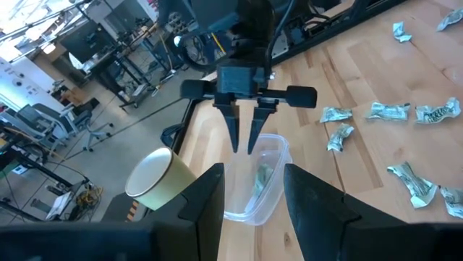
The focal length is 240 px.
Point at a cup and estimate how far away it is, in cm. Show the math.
Pixel: (161, 177)
Opposite edges: (133, 198), (181, 160)
Size in pixels = sqrt((181 - 133)^2 + (198 - 160)^2) = 61 px
Actual size: about 8.8 cm
Distance = focal length * actual size / size in pixels = 240 * 8.8 / 61 = 34.6 cm
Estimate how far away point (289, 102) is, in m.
0.298
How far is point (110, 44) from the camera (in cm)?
381.3
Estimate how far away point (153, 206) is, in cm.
35.7
